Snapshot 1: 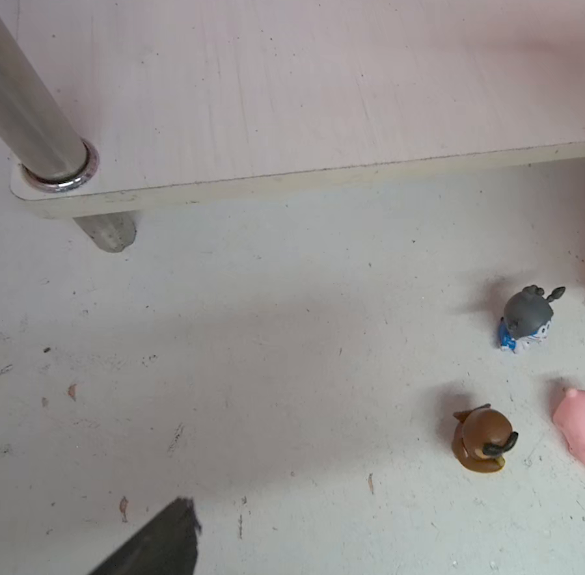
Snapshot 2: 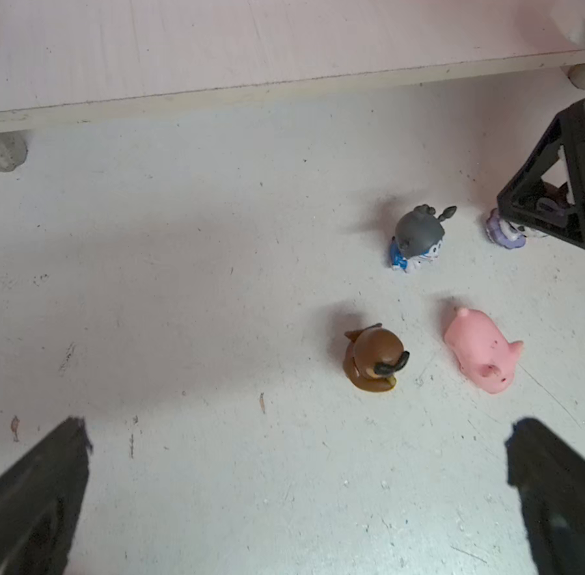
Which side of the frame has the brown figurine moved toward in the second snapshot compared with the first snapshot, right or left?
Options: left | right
left

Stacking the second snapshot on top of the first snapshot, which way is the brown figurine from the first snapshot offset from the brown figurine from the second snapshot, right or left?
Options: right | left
right

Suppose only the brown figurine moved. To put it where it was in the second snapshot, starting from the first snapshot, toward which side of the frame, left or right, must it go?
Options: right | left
left

